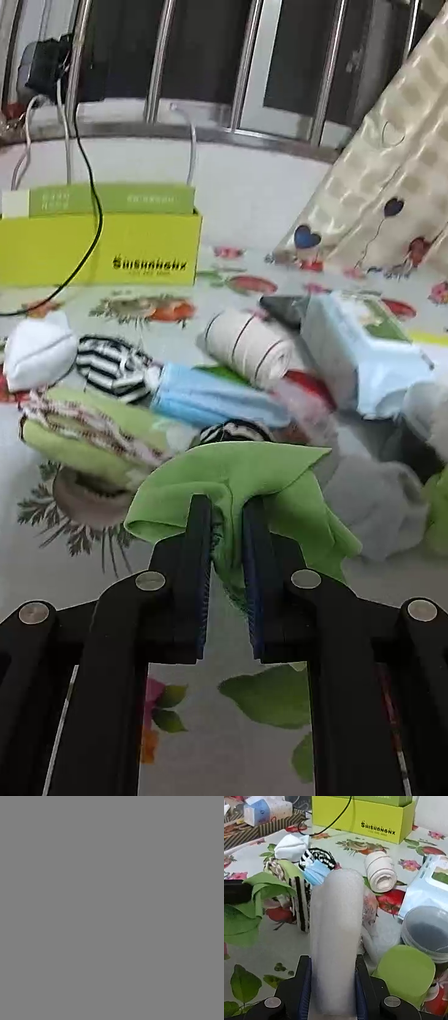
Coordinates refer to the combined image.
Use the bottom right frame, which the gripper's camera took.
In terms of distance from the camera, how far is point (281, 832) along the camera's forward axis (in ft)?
1.793

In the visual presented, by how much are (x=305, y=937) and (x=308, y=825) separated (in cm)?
44.5

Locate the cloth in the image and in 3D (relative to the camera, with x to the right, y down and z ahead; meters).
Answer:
(237,921), at (-0.096, 0.013, 0.189)

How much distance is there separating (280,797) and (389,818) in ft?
1.274

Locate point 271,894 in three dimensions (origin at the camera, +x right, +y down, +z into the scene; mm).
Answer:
(-63, -13, 203)

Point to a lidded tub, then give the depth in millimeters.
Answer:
(433, 931), 198 millimeters

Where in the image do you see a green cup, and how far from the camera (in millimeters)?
[406, 972], 159 millimeters

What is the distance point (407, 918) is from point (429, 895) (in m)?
0.063

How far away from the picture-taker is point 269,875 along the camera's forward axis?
0.667 ft

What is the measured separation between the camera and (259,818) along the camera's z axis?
0.564 metres

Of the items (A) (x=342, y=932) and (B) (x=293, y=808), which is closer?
(A) (x=342, y=932)

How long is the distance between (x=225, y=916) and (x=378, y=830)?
439mm

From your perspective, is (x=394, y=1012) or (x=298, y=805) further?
(x=298, y=805)

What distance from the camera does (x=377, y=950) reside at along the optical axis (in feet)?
0.821

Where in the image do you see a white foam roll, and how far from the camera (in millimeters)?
(337, 921), 115 millimeters

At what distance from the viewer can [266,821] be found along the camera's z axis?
0.584m

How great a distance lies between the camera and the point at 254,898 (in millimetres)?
185

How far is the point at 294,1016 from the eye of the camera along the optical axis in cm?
7.4

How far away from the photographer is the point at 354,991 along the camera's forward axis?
4.05 inches

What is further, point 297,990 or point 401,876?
point 401,876

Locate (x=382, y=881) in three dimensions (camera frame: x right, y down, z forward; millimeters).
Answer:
(74, -41, 328)
